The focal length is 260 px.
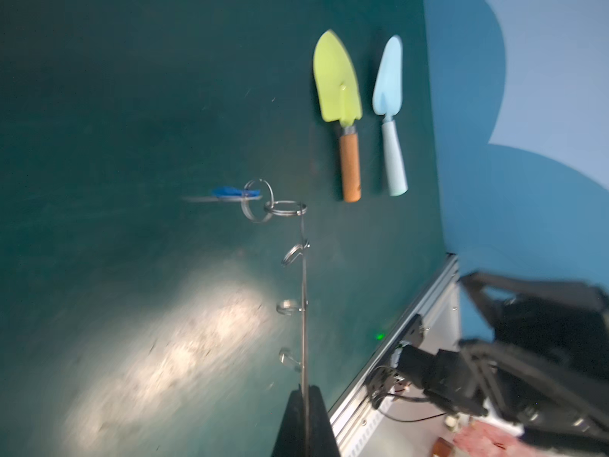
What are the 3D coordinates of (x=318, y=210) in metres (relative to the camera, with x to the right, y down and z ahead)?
(0.017, -0.020, 0.332)

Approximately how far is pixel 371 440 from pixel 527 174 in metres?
0.549

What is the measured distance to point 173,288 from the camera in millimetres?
223

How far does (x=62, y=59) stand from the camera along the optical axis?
0.176m

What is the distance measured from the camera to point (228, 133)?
0.250 meters

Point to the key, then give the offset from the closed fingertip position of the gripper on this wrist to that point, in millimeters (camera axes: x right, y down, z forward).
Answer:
[233,192], offset (-69, -91, 168)

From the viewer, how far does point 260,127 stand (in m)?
0.273

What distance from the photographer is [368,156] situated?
1.293 ft

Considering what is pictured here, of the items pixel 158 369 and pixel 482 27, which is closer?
pixel 158 369

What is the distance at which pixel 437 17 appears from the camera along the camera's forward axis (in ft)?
1.603

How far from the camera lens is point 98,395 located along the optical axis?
18.9 centimetres

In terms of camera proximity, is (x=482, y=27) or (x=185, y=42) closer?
(x=185, y=42)

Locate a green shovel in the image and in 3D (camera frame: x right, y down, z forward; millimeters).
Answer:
[336,79], at (39, -167, 329)

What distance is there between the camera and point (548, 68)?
0.426m

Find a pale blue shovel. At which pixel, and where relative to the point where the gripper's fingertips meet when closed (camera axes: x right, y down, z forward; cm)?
(388, 79), offset (12.0, -25.5, 29.6)

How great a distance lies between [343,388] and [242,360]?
0.207m

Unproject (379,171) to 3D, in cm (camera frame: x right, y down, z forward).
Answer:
(11.9, -8.2, 41.5)

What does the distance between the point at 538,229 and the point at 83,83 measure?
0.696 metres

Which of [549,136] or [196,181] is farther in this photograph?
[549,136]

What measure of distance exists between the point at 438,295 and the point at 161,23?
64.8 centimetres
